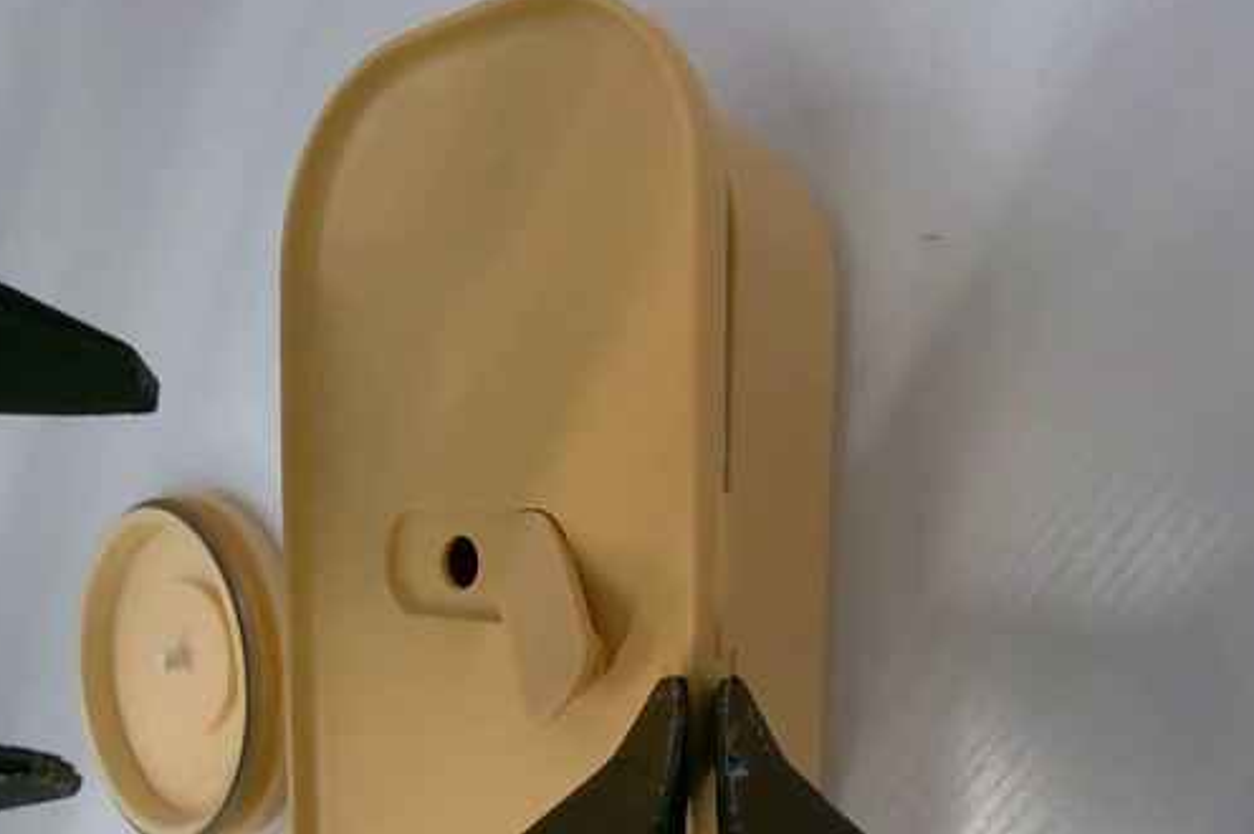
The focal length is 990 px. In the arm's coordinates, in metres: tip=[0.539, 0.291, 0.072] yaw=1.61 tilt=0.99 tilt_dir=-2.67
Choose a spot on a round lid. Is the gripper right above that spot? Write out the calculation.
Round lid: at (180, 610)
Where the gripper would land: (805, 674)
Gap right in the picture ~ -0.227 m
Gap up in the picture ~ 0.003 m
Picture right, in the arm's axes = (cos(yaw), sin(yaw)) = (cos(1.61), sin(1.61)) = (-0.039, 0.999)
Picture up, in the arm's axes = (-sin(yaw), cos(yaw)) = (-0.999, -0.039)
Move = gap right * picture right + gap up * picture up = -0.227 * (-0.039, 0.999) + 0.003 * (-0.999, -0.039) = (0.006, -0.227) m
Goal = tip + move = (0.539, 0.291) + (0.006, -0.227) = (0.545, 0.064) m
Distance to move = sqrt(0.006**2 + (-0.227)**2) = 0.227 m
Lined up (within 0.02 m)? 0.227 >= 0.02, so no
